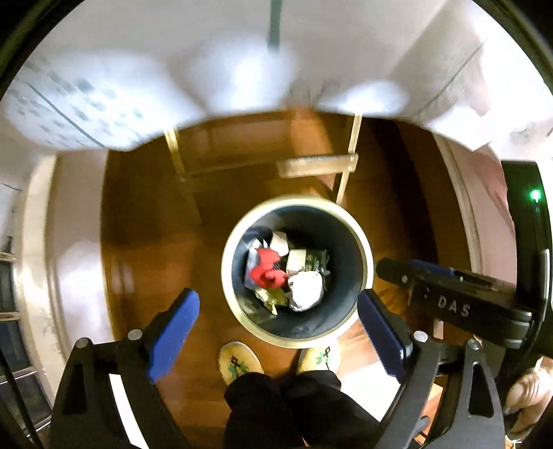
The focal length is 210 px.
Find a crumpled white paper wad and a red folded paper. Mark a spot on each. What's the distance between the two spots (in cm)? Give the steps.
Crumpled white paper wad: at (306, 288), depth ≈ 39.4 cm
Red folded paper: at (266, 272), depth ≈ 41.6 cm
Difference across the image ≈ 8.2 cm
Depth difference = 41.6 - 39.4 = 2.2 cm
Distance = √(difference across the image² + depth difference²) = √(8.2² + 2.2²) = 8.5 cm
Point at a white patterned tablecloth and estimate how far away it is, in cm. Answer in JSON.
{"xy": [241, 62], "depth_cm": 6.8}
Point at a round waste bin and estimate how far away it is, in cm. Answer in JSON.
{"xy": [364, 255], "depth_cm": 32.2}
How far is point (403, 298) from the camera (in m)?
0.554
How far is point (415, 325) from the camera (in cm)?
54.2
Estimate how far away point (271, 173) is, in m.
0.443
